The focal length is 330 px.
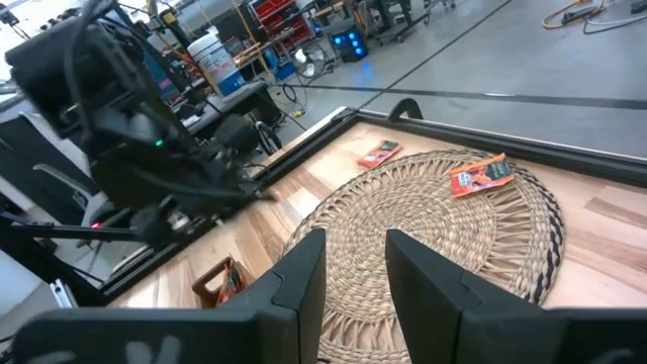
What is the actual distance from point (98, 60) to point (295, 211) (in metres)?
0.408

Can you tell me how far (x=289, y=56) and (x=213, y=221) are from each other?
519.6 cm

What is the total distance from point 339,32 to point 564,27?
10.030 feet

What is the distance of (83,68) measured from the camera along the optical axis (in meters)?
0.277

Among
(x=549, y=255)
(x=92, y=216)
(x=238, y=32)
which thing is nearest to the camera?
(x=549, y=255)

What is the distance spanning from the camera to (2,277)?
3.109 m

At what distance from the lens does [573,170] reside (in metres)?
0.387

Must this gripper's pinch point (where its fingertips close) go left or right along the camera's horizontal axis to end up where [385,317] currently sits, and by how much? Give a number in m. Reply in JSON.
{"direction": "right", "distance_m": 0.054}

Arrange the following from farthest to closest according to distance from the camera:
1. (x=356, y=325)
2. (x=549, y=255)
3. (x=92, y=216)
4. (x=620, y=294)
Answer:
(x=92, y=216)
(x=356, y=325)
(x=549, y=255)
(x=620, y=294)

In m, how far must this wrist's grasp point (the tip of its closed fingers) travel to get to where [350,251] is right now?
0.362

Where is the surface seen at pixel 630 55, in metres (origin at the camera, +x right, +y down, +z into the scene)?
(1.995, -0.848, 2.137)

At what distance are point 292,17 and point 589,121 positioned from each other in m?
4.441

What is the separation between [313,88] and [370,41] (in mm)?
1274

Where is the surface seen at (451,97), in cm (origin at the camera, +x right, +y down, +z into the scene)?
(109.2, -75.5, 284.4)

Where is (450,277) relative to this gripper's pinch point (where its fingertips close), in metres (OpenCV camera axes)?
(0.017, 0.002, -0.037)

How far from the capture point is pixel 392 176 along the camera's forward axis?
557mm

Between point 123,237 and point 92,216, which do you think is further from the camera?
point 92,216

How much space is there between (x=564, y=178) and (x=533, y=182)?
3.3cm

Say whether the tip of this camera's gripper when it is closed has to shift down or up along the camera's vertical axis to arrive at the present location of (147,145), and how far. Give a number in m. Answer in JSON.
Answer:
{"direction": "up", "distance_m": 0.052}

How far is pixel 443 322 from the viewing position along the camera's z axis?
2.58 inches

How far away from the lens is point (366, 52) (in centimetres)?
516.8

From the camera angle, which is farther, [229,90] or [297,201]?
[229,90]

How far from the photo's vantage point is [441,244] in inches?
15.47

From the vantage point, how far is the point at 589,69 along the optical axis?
7.290 ft

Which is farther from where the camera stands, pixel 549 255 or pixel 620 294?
pixel 549 255

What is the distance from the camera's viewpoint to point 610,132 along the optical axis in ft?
5.551

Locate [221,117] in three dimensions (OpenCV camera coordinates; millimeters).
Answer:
(-353, -227, 1117)
